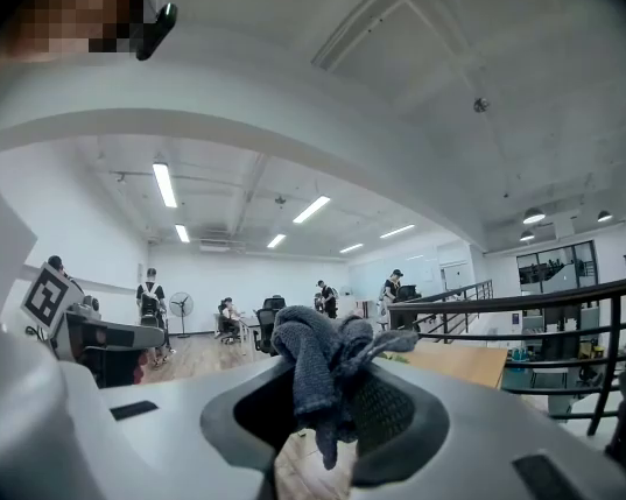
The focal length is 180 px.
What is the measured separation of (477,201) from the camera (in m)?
3.643

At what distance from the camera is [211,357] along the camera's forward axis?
9.365ft

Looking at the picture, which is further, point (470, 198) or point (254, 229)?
point (254, 229)

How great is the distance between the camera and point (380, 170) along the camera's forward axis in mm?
1505

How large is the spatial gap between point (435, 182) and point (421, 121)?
958 mm

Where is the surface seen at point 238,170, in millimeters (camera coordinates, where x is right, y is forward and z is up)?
(-1319, 2915, 1403)

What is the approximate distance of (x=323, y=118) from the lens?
1.294 meters

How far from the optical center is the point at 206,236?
5.236 meters

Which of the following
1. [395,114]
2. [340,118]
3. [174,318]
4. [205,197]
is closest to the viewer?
[340,118]

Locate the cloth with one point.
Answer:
[319,354]

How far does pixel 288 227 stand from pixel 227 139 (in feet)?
15.947

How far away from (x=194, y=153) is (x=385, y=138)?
2.713 meters

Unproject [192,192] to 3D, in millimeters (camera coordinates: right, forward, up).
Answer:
(-2512, 3307, 1224)

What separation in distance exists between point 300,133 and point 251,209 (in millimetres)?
3692

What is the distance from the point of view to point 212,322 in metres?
4.980

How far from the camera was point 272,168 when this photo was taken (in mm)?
3196

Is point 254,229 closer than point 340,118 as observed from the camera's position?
No

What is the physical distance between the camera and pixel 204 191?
10.971 feet
